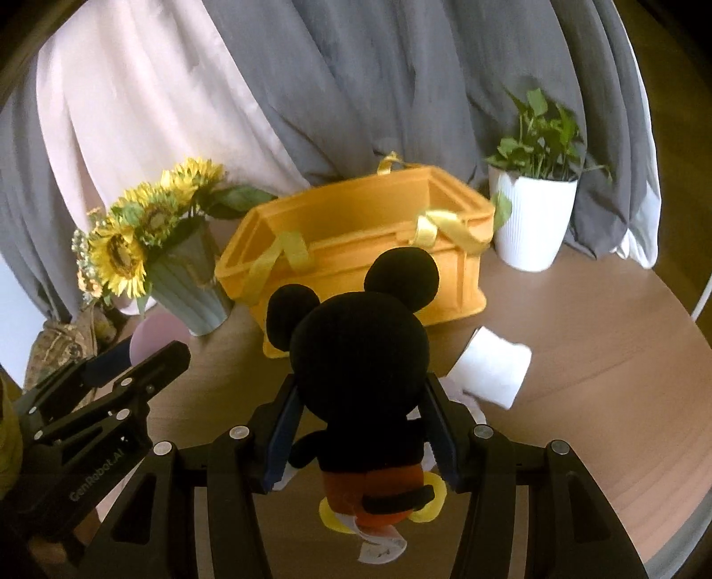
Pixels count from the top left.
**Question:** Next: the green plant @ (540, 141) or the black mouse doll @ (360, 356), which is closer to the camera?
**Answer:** black mouse doll

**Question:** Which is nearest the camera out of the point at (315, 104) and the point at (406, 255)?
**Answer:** point at (406, 255)

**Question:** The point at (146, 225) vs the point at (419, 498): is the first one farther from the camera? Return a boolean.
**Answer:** true

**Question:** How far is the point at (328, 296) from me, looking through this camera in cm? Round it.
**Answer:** 28

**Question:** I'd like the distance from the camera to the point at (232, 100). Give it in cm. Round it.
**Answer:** 32

